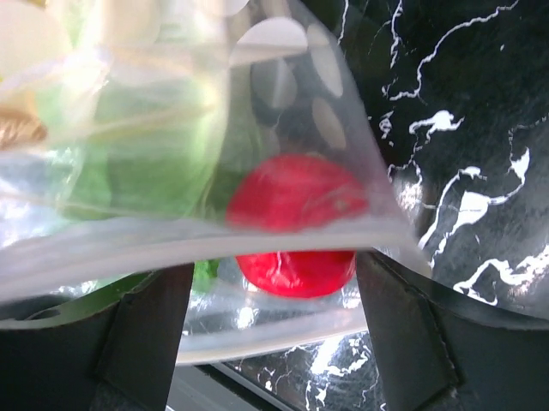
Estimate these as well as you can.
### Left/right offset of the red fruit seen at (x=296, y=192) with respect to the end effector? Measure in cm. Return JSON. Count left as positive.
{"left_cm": -1.0}

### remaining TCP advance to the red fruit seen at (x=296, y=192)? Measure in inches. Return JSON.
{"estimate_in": 1.0}

